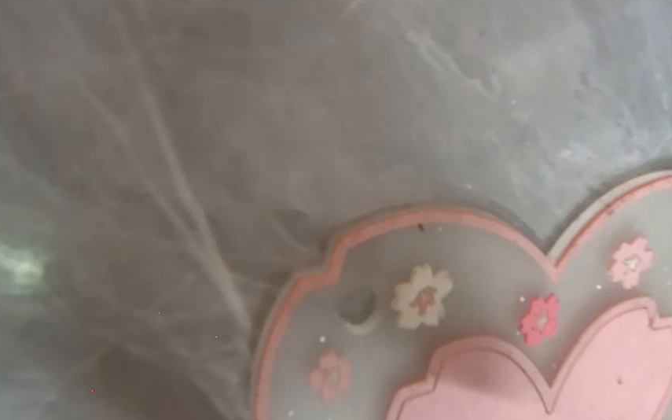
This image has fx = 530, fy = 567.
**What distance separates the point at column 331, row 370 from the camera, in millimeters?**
96

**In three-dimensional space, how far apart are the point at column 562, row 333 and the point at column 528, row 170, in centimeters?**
3.5

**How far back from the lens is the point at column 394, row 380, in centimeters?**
10.0

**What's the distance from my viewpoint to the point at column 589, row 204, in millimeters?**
104

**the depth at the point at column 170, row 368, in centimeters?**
9.0

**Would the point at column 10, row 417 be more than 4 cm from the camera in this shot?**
Yes

